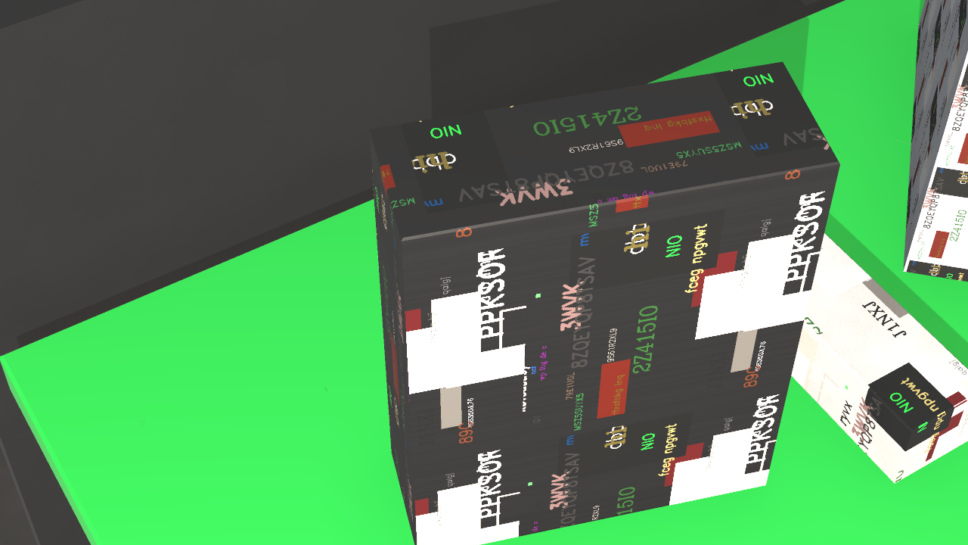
camera-to-box at column 594, row 298 distance:
0.60 meters
the spot at column 891, row 288 farther than the spot at column 519, row 340 by:
0.20 meters
larger camera distance the spot at column 492, row 265 or the spot at column 840, row 331:
the spot at column 840, row 331
nearer of the spot at column 376, row 342 and the spot at column 545, row 336:
the spot at column 545, row 336
the spot at column 402, row 277 depth estimate:
0.57 meters
